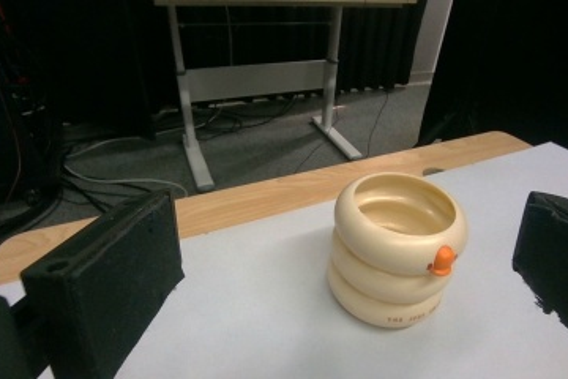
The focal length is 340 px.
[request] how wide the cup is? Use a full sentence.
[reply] The cup is approximately 0.090 meters in width.
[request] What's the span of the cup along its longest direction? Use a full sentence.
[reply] Based on the photo, the length of the cup is estimated at 0.128 meters.
